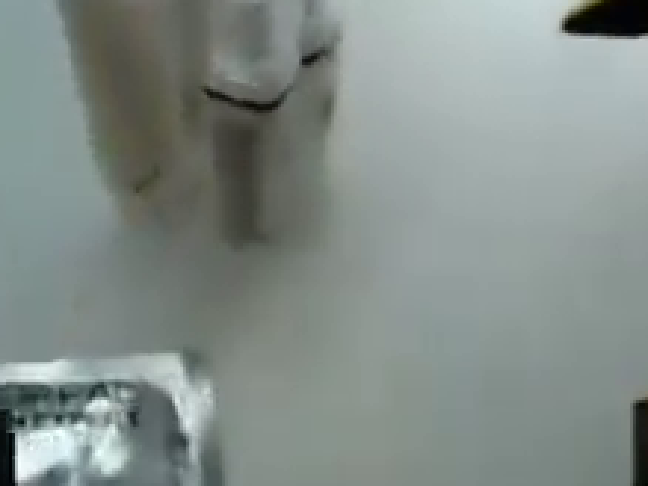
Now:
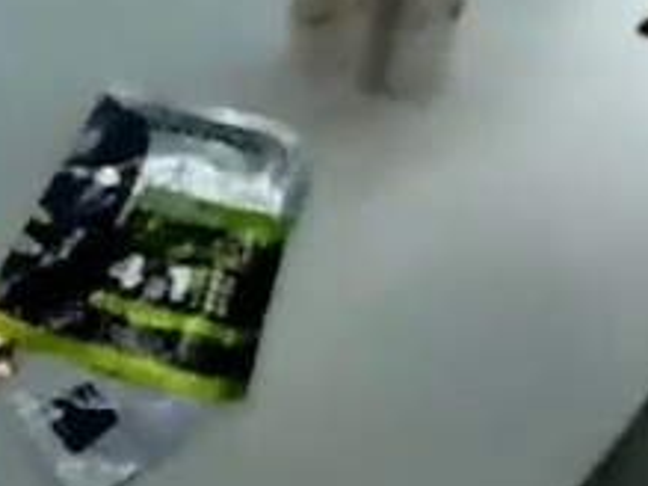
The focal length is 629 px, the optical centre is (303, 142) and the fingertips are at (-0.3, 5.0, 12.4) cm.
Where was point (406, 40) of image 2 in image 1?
[273, 180]
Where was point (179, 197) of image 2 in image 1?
out of view
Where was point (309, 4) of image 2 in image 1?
[126, 167]
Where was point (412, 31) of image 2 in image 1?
[278, 168]
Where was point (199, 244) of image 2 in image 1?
out of view
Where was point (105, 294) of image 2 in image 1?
out of view
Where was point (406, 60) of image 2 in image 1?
[278, 196]
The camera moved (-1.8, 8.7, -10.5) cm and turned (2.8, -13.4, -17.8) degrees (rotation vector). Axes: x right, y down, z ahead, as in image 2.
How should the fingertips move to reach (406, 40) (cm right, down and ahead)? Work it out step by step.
Match in image 1: (273, 180)
Lens distortion: small
With the camera's turn undone = (273, 180) rotated by (-2.8, 13.4, 17.8) degrees = (404, 223)
Shift in y = 223 - 40 = 183 px
Pixels from centre = 223 - 142 = 81 px
Depth = (focal length * move down - pixels from centre * move ahead) / shift = (629 * 8.7 - 81 * (-10.5)) / 183 = (5472.3 - (-850.5)) / 183 = 6322.8 / 183 = 34.6 cm
Right of the camera ≈ 5.8 cm
Down from the camera ≈ -5.7 cm
From the fingertips = (right, down, depth) - fingertips = (5.8, -5.7, 34.6) - (-0.3, 5.0, 12.4) = (6.1, -10.7, 22.2) cm
If I closed now, would that point be between the fingertips? no
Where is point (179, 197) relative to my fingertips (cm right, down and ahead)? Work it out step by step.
Match in image 1: out of view, so can't triangulate
Depth by eye ≈ 28.5 cm
Right of the camera = (x - centre x) * depth / focal length = (179 - 303) * 28.5 / 629 = -5.6 cm
Down from the camera = (y - centre y) * depth / focal length = (197 - 142) * 28.5 / 629 = 2.5 cm
From the fingertips = (right, down, depth) - fingertips = (-5.6, 2.5, 28.5) - (-0.3, 5.0, 12.4) = (-5.3, -2.5, 16.1) cm
If I closed now, would that point be between the fingertips? no
